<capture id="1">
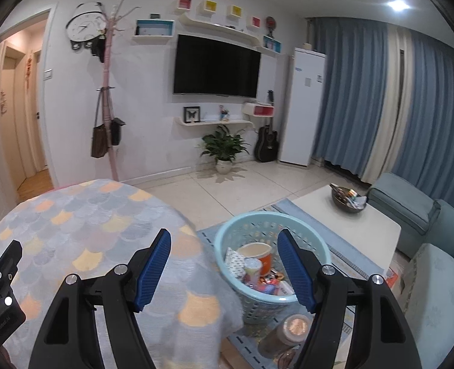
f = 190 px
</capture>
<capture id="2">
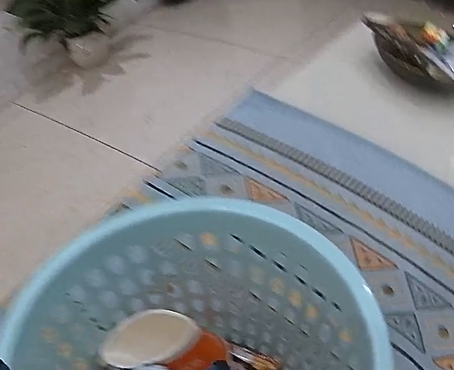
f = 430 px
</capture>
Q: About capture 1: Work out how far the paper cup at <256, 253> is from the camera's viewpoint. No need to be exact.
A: 46cm
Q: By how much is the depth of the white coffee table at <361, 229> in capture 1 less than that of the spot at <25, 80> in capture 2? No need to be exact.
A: 96cm
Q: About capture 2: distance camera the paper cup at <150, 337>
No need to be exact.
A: 33cm
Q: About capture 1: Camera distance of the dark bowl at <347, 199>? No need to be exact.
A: 94cm
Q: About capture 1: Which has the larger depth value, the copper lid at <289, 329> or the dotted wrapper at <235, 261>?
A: the dotted wrapper
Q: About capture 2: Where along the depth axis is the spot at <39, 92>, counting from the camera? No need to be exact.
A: 173cm
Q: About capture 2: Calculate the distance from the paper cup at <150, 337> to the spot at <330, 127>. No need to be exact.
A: 56cm
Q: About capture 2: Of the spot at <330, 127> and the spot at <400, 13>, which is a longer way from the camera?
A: the spot at <400, 13>
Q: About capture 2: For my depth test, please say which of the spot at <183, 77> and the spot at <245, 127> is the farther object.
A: the spot at <183, 77>
